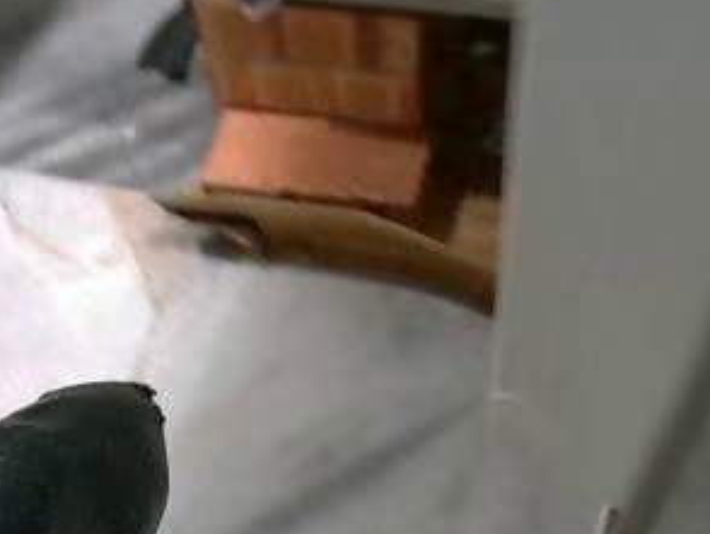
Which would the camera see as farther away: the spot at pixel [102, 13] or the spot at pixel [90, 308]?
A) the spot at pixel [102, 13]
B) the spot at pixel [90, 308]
A)

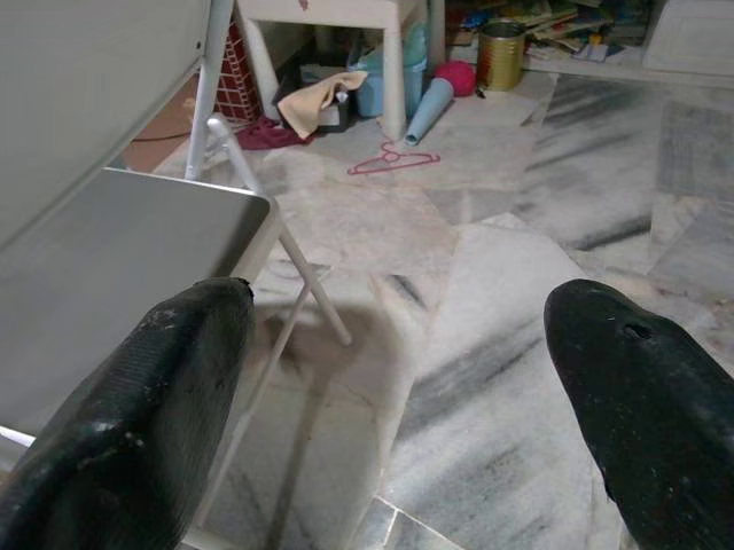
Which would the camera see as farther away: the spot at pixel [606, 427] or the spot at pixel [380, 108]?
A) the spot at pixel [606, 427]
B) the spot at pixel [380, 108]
B)

